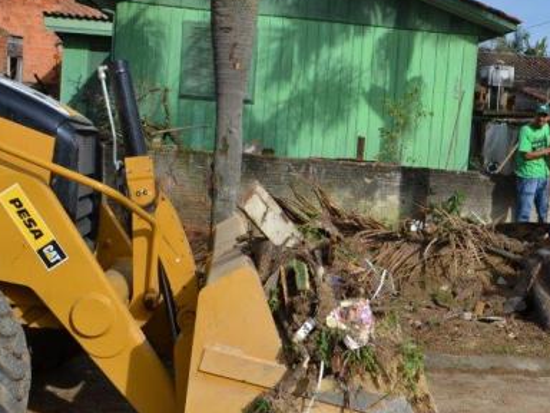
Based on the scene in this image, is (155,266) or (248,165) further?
(248,165)

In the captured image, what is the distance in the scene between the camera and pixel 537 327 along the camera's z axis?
6.80m

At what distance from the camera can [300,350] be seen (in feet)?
12.5

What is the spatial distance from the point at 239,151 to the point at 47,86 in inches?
600

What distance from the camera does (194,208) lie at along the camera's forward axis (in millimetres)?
9428

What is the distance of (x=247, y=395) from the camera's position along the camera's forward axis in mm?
3758

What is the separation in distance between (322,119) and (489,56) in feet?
89.4

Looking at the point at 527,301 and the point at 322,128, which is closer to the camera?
the point at 527,301

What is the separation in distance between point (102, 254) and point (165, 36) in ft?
25.4

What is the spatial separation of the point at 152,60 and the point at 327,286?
8.71 m

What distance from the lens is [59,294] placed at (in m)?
4.02

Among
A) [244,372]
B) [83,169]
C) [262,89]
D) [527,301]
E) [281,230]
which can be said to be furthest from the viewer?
[262,89]

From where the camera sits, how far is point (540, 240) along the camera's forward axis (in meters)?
8.31

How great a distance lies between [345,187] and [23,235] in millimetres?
5842

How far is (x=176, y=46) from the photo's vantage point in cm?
1219

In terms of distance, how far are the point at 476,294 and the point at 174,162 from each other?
152 inches

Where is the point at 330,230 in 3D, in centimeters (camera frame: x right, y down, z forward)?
(50, 21, 753)

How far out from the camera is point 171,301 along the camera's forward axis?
14.5ft

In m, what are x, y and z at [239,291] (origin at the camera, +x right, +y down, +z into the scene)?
(-0.16, 0.39, 3.87)

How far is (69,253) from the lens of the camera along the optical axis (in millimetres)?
4015

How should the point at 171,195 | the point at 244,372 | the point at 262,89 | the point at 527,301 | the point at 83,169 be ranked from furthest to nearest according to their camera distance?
the point at 262,89 → the point at 171,195 → the point at 527,301 → the point at 83,169 → the point at 244,372

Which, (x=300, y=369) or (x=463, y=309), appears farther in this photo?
(x=463, y=309)

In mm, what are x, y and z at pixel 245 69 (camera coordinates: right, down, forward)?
(-251, -1176, 7160)
